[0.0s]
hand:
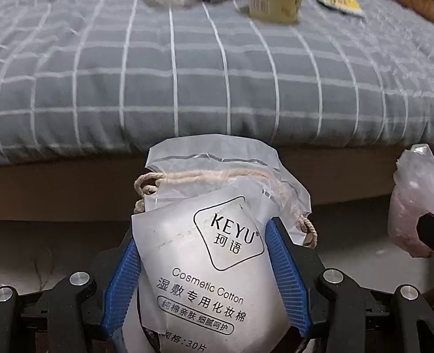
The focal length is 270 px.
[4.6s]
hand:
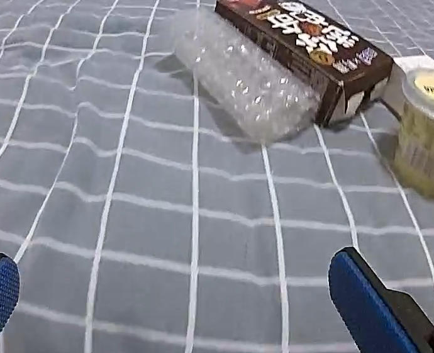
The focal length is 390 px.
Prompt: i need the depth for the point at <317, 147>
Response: 0.276 meters

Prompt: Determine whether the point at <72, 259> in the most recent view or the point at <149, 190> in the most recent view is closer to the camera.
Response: the point at <72, 259> in the most recent view

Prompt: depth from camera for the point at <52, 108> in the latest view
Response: 0.260 meters

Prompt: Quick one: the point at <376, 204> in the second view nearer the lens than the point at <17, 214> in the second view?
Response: no

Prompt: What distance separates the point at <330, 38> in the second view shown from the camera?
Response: 0.310 meters

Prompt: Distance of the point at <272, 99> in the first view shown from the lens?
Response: 0.250 meters

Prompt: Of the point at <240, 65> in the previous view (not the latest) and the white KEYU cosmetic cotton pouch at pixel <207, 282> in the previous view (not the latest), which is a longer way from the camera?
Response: the point at <240, 65> in the previous view (not the latest)

